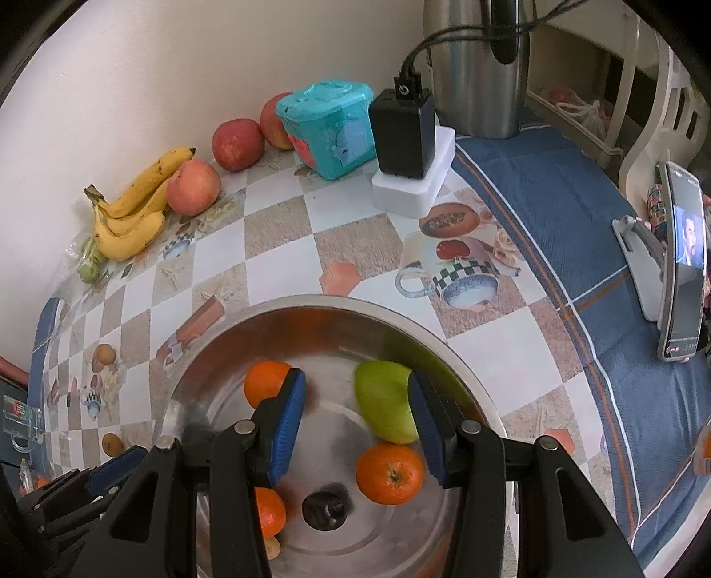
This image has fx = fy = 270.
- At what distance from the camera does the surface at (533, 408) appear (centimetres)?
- 13.8cm.
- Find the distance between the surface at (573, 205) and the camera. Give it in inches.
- 7.6in.
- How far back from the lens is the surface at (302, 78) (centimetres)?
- 29.1cm.
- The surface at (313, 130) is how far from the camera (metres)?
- 0.202m.
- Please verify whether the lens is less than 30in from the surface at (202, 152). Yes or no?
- Yes.
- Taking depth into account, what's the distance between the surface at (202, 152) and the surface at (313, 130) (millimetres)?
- 265mm.
